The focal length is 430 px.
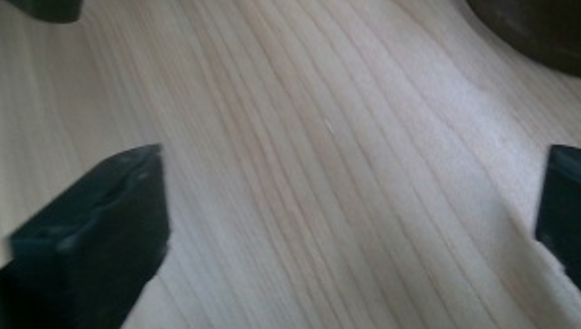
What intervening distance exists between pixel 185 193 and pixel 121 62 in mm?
69

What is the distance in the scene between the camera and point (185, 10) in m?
0.18

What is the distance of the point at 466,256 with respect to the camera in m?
0.12

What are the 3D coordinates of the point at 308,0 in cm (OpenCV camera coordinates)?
(0.7, -6.3, 16.2)

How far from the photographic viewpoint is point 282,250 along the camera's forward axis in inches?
5.45

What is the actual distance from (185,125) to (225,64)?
0.092 ft

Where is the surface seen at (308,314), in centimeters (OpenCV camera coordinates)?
(0.6, 4.4, 13.1)

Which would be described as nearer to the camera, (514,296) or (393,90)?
(514,296)

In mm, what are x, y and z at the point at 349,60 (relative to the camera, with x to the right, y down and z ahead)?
(21, -37, 149)

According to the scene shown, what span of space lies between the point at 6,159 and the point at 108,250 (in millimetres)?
150

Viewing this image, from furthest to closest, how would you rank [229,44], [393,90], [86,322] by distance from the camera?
1. [229,44]
2. [393,90]
3. [86,322]

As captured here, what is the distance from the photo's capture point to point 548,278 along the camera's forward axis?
113 millimetres

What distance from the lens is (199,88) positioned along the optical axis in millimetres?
167

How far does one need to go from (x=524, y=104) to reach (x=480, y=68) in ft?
0.06

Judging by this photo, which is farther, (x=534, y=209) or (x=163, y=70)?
(x=163, y=70)

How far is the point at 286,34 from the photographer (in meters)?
0.16

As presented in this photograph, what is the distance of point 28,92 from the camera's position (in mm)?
195

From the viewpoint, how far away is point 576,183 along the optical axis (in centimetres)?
7.5

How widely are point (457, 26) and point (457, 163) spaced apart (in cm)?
4.8

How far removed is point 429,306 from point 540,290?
0.03m

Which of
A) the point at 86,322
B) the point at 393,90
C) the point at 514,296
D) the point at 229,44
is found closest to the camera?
the point at 86,322

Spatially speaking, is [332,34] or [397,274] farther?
[332,34]

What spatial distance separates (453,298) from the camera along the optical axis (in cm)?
11.9
